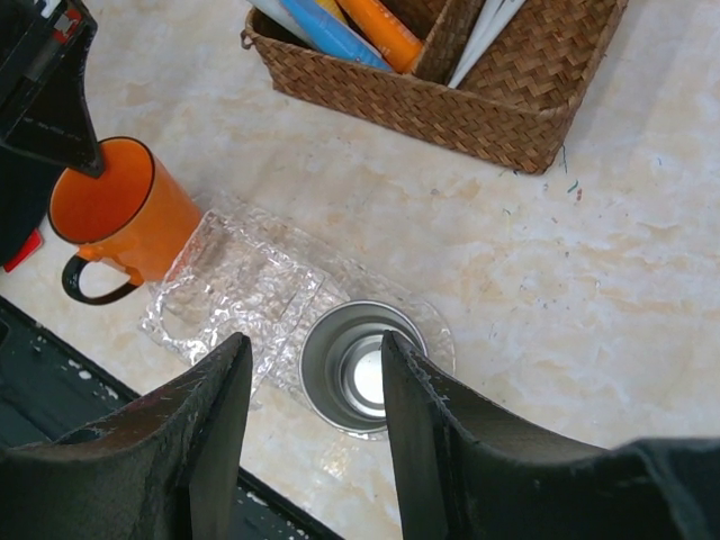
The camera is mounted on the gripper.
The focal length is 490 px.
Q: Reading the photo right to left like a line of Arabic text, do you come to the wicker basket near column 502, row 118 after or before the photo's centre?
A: before
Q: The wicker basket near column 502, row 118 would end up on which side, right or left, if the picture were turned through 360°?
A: right
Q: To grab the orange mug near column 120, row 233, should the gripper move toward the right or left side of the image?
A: left
